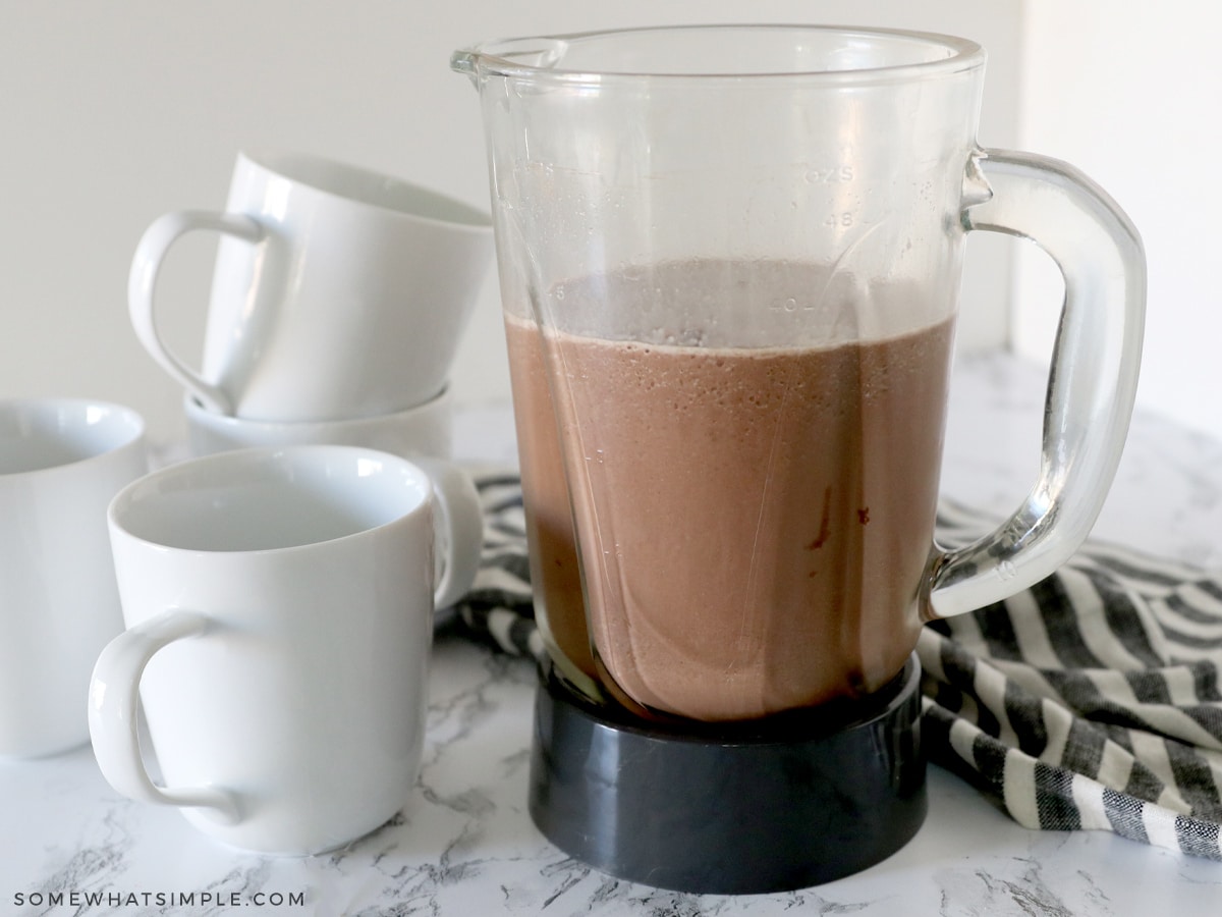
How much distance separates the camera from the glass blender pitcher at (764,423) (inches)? 19.2
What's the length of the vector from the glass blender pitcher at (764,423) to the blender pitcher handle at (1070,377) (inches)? 3.4
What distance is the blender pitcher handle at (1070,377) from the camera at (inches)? 20.3
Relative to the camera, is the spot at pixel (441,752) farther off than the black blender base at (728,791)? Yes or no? Yes
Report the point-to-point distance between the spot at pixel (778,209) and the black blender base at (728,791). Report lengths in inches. 6.0
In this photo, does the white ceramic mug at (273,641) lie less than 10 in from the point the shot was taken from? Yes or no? No
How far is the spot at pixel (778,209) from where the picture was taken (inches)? 18.9
